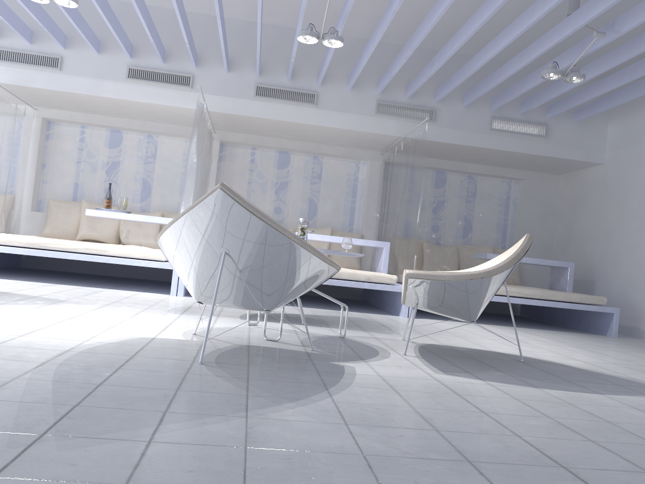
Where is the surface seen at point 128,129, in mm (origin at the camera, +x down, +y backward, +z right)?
(-1445, -7179, -2489)

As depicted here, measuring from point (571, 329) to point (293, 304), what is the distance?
3.06 meters

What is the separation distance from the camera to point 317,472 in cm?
125

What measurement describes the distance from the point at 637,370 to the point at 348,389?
2268 mm

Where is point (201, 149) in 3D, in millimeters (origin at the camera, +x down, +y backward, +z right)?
(-922, -5582, -1205)

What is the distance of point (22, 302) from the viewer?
359 centimetres

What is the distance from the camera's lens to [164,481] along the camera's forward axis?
3.67 feet

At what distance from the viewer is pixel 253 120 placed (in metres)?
6.49

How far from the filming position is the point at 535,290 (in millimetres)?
5611

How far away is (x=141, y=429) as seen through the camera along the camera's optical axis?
4.63 feet

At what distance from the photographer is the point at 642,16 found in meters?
4.09

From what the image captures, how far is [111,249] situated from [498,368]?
3.65 meters

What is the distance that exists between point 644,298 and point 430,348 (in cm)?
367

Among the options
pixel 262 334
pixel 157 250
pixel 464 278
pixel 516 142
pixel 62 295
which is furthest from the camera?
pixel 516 142

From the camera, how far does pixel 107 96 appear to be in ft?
20.0

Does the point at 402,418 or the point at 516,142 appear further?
the point at 516,142

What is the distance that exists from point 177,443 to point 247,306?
125 centimetres

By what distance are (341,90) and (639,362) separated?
4.14m

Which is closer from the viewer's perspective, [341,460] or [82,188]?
[341,460]

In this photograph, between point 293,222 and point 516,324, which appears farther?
point 293,222

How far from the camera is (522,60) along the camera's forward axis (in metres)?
5.18

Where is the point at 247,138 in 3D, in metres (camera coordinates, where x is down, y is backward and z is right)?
(-1.34, -7.29, -0.97)

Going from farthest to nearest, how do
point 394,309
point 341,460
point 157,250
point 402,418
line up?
point 394,309, point 157,250, point 402,418, point 341,460
